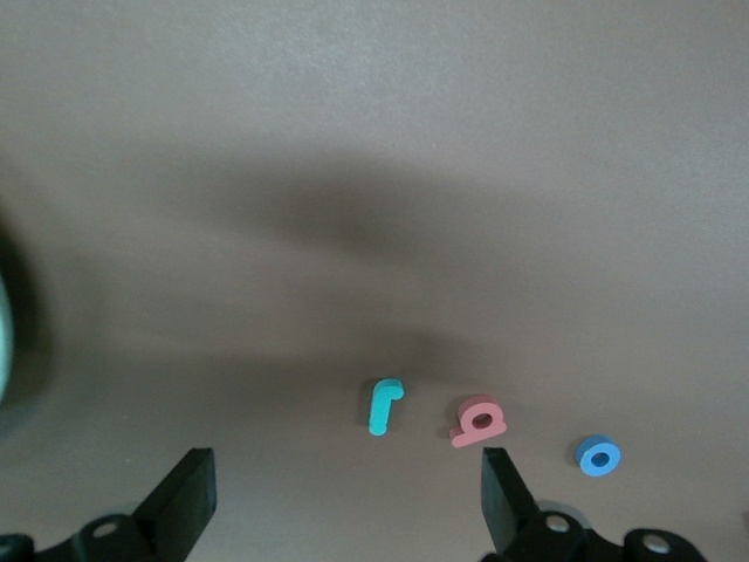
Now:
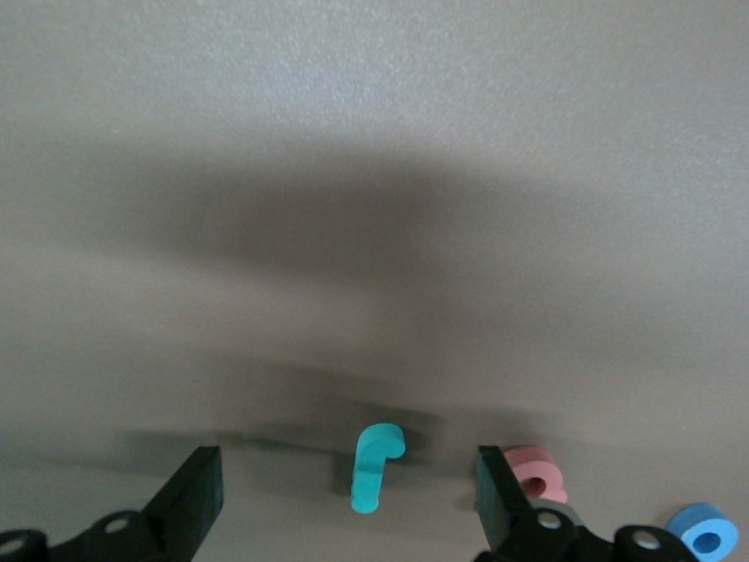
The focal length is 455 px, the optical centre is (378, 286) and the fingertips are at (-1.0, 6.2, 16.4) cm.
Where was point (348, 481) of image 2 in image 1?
[367, 415]
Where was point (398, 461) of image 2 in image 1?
[399, 401]
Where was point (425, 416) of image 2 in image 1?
[416, 370]
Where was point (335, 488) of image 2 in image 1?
[358, 421]
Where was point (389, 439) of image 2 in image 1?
[393, 388]
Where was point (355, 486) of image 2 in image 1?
[371, 419]
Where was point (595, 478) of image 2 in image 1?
[526, 416]
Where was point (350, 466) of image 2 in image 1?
[368, 406]
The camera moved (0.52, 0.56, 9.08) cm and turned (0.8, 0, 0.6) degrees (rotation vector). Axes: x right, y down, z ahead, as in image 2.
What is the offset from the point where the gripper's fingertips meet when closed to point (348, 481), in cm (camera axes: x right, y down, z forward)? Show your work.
Match in image 1: (367, 415)
Lens distortion: small
Without the rotation = (367, 415) rotated by (-0.8, 0, -0.6) degrees = (368, 422)
Parallax in y = 422 - 481 = -59 px
Pixels from centre = 422 - 286 = 136 px
Depth = (focal length × move down - pixels from centre × move ahead) / parallax = (455 × 0.56 - 136 × 9.08) / (-59) = (254.8 - 1234.88) / (-59) = -980.08 / (-59) = 16.6 cm
Right of the camera = (x - centre x) × depth / focal length = (348 - 378) × 16.6 / 455 = -1.1 cm
Down from the camera = (y - centre y) × depth / focal length = (481 - 286) × 16.6 / 455 = 7.1 cm
Offset = (right, down, depth) - fingertips = (-1.1, 7.1, 16.6) - (-1.0, 6.2, 16.4) = (-0.1, 0.9, 0.2) cm
If I closed now, would that point be between the fingertips? yes
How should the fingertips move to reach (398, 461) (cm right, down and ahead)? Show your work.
Match in image 1: (399, 401)
Lens distortion: small
Without the rotation = (399, 401) rotated by (-0.8, 0, -0.6) degrees = (400, 408)
Parallax in y = 408 - 461 = -53 px
Pixels from centre = 408 - 286 = 122 px
Depth = (focal length × move down - pixels from centre × move ahead) / parallax = (455 × 0.56 - 122 × 9.08) / (-53) = (254.8 - 1107.76) / (-53) = -852.96 / (-53) = 16.1 cm
Right of the camera = (x - centre x) × depth / focal length = (398 - 378) × 16.1 / 455 = 0.7 cm
Down from the camera = (y - centre y) × depth / focal length = (461 - 286) × 16.1 / 455 = 6.2 cm
Offset = (right, down, depth) - fingertips = (0.7, 6.2, 16.1) - (-1.0, 6.2, 16.4) = (1.7, 0.0, -0.3) cm
If I closed now, would that point be between the fingertips? yes
